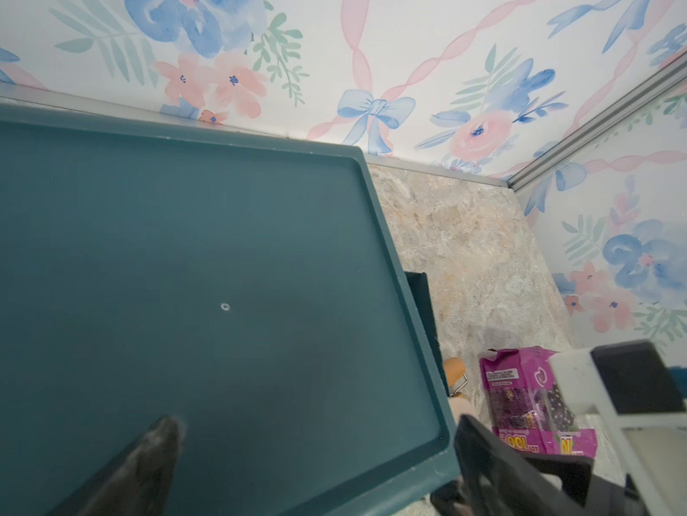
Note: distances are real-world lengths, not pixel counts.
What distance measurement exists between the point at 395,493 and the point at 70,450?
120 millimetres

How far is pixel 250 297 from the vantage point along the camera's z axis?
0.127 meters

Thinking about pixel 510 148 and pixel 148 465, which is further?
pixel 510 148

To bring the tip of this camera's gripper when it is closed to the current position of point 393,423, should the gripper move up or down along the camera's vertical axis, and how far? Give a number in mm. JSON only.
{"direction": "down", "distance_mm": 20}

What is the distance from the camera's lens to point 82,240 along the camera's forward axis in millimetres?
106

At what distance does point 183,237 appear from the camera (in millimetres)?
123

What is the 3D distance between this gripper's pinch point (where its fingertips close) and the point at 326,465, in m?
0.032

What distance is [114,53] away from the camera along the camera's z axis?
1.065 feet

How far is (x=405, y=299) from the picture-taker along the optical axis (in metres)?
0.166

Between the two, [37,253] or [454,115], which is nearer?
[37,253]

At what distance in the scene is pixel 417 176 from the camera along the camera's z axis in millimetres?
602

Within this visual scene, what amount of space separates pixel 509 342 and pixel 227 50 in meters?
0.611

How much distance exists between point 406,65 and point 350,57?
0.303ft

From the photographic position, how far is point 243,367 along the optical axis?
4.47 inches

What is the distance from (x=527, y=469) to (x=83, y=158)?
0.185 m

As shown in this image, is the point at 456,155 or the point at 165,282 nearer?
the point at 165,282

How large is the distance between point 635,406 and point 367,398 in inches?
5.29

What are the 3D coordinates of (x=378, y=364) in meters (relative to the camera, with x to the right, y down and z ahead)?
(0.017, 0.050, 0.144)

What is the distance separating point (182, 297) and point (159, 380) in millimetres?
30

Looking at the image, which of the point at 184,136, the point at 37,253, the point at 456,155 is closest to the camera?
the point at 37,253

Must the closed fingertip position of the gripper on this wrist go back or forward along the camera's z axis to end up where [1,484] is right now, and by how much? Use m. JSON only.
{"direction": "back", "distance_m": 0.021}

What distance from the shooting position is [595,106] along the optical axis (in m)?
0.633

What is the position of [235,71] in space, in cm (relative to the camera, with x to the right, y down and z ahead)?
(-14.7, -23.6, 38.2)

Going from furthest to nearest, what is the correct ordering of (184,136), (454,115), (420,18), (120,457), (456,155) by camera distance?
(456,155) > (454,115) > (420,18) > (184,136) > (120,457)

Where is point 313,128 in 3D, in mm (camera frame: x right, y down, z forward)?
(-54, -207, 497)

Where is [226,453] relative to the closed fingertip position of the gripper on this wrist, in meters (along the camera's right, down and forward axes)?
(-0.034, 0.014, 0.006)

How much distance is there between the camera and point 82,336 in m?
0.094
